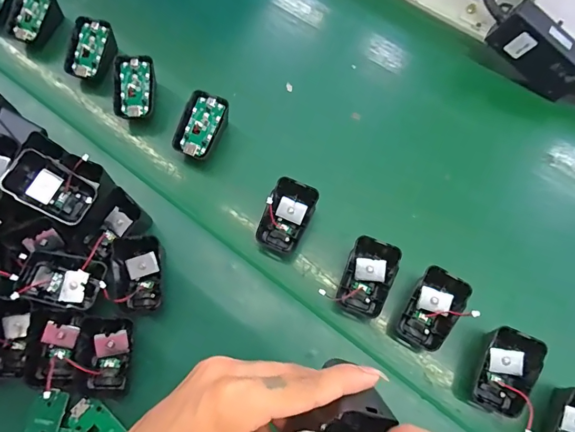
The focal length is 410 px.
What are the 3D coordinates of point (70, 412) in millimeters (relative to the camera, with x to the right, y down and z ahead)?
(-185, 167, 347)

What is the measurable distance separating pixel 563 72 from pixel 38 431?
62.7 cm

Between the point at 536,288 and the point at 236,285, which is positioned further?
the point at 536,288

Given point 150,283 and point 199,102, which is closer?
point 150,283

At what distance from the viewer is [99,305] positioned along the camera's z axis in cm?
35.0

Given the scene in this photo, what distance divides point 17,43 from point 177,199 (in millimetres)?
290

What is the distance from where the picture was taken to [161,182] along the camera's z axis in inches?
17.29

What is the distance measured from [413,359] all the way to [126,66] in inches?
16.77

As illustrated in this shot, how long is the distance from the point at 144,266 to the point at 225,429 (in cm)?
21.6

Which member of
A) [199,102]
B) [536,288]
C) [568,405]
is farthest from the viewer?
[536,288]

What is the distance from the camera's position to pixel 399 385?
35.7cm

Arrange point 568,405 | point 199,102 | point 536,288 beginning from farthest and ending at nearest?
point 536,288
point 199,102
point 568,405

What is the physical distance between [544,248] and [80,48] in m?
0.657

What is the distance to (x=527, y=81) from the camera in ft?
1.566

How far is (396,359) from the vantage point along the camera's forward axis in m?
0.374

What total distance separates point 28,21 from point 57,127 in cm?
16.0

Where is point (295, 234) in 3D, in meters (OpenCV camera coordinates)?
(0.008, 0.019, 0.407)

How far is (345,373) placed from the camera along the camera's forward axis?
0.728 ft

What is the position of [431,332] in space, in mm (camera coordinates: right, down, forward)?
(130, 105, 368)

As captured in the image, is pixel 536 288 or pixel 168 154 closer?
pixel 168 154

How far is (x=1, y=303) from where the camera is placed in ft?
1.149

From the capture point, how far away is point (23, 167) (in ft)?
1.171

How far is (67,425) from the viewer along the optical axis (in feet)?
1.122
